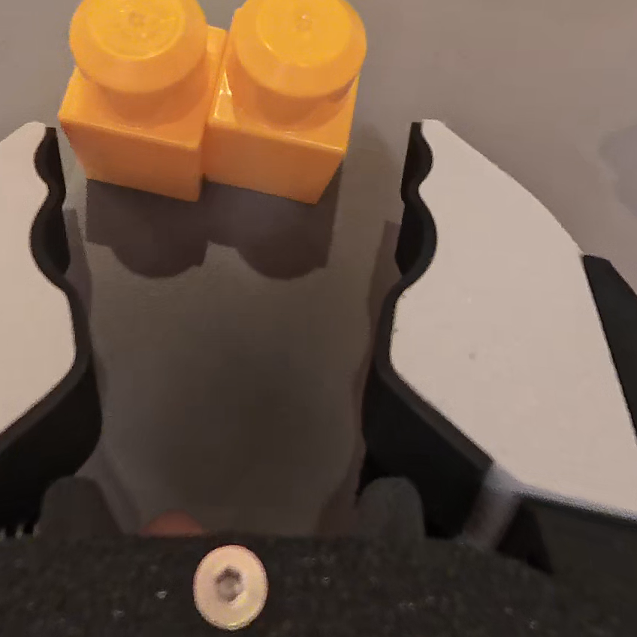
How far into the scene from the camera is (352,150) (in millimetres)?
169

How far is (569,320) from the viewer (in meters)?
0.085

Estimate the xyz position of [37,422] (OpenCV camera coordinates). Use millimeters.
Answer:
(-31, 10, 67)

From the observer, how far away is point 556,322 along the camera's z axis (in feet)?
0.278

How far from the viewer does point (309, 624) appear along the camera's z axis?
0.179ft

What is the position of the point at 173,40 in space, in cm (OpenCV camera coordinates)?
(-2.9, -5.5, 10.8)

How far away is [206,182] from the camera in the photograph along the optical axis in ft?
0.524

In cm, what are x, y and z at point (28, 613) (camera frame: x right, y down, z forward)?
(-2.3, 2.2, 5.2)

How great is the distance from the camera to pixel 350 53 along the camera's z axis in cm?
11.5

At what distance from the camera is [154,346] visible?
0.502 ft

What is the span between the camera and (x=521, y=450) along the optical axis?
0.072 metres

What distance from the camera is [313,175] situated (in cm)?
14.5

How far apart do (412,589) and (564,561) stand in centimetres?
1.6
